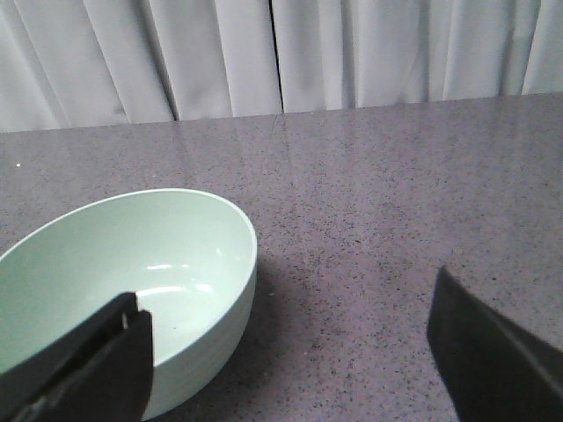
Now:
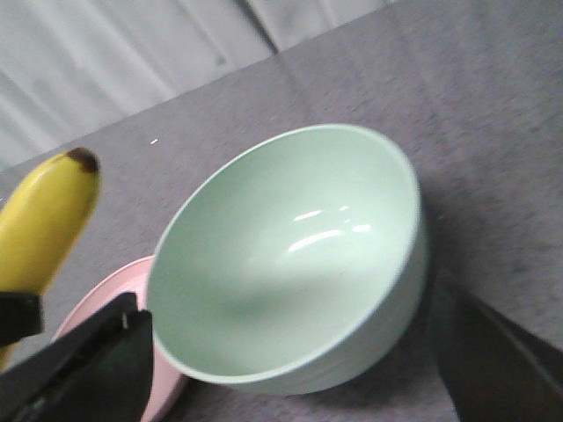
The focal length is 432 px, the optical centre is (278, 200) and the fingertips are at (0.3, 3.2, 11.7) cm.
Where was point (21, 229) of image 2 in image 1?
out of view
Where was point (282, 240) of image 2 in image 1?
[128, 285]
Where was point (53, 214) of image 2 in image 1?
out of view
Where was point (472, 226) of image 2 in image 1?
[292, 306]
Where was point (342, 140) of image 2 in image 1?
[211, 206]
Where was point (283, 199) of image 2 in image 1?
[142, 247]
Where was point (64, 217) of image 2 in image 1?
out of view
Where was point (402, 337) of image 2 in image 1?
[203, 388]
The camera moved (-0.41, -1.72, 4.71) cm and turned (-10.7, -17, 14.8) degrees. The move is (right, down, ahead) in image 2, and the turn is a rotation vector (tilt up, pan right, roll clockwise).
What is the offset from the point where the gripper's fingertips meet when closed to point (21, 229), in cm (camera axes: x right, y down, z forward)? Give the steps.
Match in image 1: out of view, so can't triangulate
Depth by eye ≈ 20.9 cm
Right of the camera ≈ -12.3 cm
Down from the camera ≈ 1.3 cm
From the fingertips = (right, down, depth) − fingertips = (-12.3, 1.3, 20.9) − (0.3, 3.2, 11.7) = (-12.6, -1.9, 9.2) cm
Between the fingers? no
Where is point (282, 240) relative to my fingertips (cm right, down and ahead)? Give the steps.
Match in image 1: (128, 285)
Lens distortion: small
Corrected for the turn = (128, 285) rotated by (10.7, 17, -14.8) degrees = (277, 218)
Disparity in y = 218 − 240 = -22 px
Pixels from centre = 218 − 200 = 18 px
Depth = (focal length × move down − pixels from centre × move ahead) / disparity = (432 × (-1.72) − 18 × 4.71) / (-22) = (-743.04 − 84.78) / (-22) = -827.82 / (-22) = 37.6 cm
Right of the camera = (x − centre x) × depth / focal length = (282 − 278) × 37.6 / 432 = 0.3 cm
Down from the camera = (y − centre y) × depth / focal length = (240 − 200) × 37.6 / 432 = 3.5 cm
From the fingertips = (right, down, depth) − fingertips = (0.3, 3.5, 37.6) − (0.3, 3.2, 11.7) = (0.0, 0.3, 25.9) cm
Between the fingers? no
